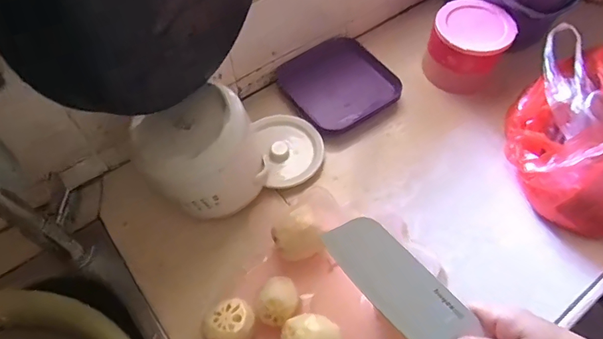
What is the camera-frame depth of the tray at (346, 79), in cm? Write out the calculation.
Edges: (297, 110), (379, 60)
True span parallel to the image plane ~ 13.9 cm
Span in the image = sqrt((379 - 297)**2 + (110 - 60)**2) = 96 px
Focal length ~ 440 px
Depth = focal length * true span / span in the image = 440 * 13.9 / 96 = 63.7 cm
